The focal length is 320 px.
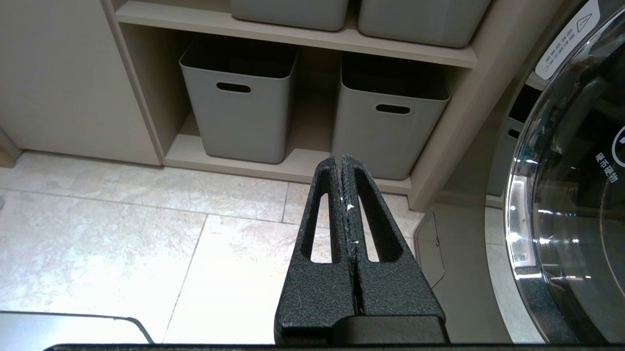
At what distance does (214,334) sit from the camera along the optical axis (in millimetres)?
646

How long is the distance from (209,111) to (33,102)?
416 mm

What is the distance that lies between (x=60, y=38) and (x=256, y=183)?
542mm

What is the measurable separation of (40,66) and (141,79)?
0.201 metres

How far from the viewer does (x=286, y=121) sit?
82.3cm

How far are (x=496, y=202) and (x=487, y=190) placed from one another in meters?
0.034

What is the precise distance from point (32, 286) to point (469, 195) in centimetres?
93.6

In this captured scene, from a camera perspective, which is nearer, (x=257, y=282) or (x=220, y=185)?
(x=257, y=282)

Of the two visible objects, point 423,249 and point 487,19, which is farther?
point 423,249

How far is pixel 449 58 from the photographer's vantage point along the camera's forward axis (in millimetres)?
632

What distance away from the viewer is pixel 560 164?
445 mm

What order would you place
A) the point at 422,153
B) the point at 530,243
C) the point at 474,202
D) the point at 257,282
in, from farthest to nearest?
the point at 422,153 > the point at 257,282 > the point at 474,202 > the point at 530,243

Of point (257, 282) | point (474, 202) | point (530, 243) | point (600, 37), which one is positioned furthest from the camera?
point (257, 282)

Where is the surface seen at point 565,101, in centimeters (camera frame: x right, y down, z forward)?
(33.8, -10.2, 41.6)

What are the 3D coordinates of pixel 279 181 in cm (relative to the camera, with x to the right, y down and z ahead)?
(-10.2, 1.1, 94.2)

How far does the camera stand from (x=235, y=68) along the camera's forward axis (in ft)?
2.961

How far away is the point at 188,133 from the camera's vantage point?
0.971m

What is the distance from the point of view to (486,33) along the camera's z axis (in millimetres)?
607

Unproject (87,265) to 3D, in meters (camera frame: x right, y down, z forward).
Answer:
(-0.514, 0.202, 0.714)

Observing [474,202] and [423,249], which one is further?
[423,249]

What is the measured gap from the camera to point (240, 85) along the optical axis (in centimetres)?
71.9

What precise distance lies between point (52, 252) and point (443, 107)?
3.198ft

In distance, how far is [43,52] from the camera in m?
0.649
